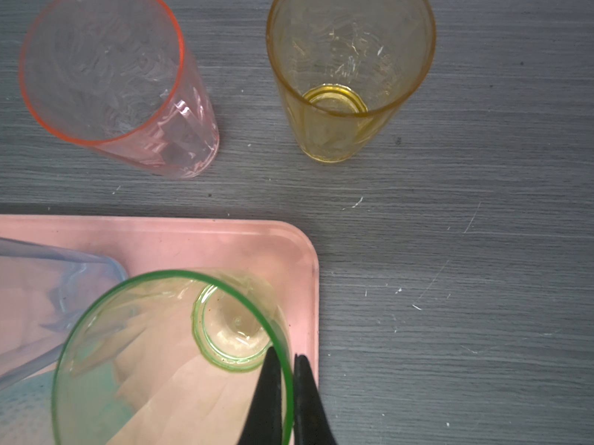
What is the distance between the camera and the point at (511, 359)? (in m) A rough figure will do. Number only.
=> 0.19
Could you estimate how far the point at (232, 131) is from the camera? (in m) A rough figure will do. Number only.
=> 0.21
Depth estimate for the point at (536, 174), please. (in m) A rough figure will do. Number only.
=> 0.20
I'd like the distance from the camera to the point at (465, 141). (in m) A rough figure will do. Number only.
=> 0.21
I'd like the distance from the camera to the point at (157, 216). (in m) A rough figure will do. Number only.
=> 0.21
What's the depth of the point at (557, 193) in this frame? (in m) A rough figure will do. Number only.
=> 0.20
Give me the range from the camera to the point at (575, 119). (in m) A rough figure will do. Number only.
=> 0.21
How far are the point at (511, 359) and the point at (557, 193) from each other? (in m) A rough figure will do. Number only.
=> 0.13
